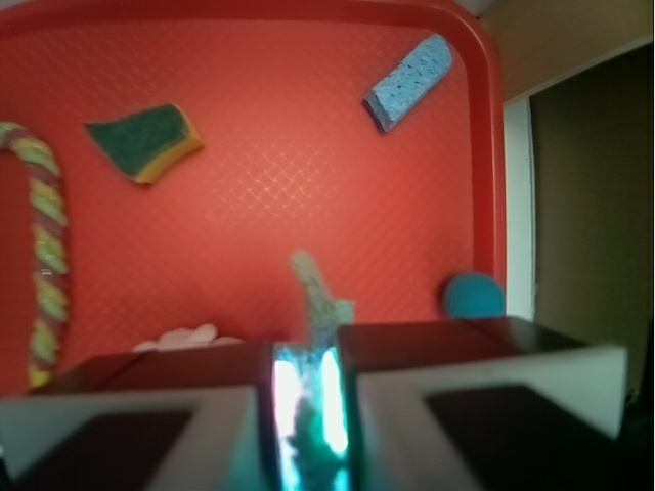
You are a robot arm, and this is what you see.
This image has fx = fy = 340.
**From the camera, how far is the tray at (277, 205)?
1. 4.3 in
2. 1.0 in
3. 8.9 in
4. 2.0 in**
3.

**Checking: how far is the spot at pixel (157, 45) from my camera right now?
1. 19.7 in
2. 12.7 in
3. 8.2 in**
3.

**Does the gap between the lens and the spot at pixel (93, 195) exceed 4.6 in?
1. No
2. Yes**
2.

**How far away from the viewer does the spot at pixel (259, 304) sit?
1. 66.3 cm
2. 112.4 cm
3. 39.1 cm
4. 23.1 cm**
4.

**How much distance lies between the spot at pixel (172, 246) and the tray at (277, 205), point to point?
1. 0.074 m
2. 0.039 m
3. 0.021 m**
1.

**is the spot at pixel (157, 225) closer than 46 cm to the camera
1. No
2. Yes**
2.

